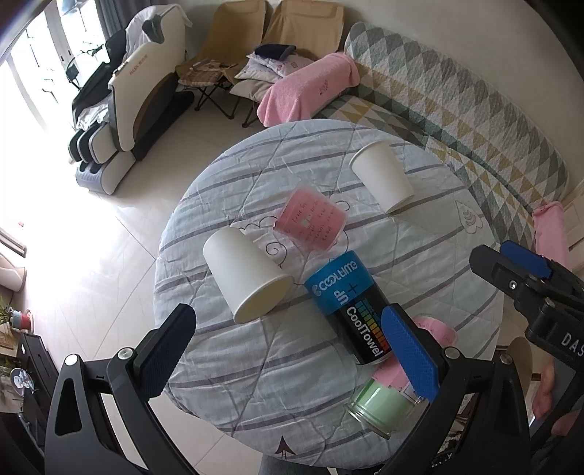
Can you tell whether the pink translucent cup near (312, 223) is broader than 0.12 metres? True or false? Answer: false
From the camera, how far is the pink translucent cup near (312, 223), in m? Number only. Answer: 0.237
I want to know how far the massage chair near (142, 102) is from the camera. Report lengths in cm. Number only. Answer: 102.8
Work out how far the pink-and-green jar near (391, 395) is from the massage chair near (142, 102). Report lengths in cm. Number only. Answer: 169.7
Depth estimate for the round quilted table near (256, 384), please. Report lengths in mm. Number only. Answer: 210
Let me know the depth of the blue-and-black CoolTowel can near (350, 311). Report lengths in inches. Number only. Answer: 7.6
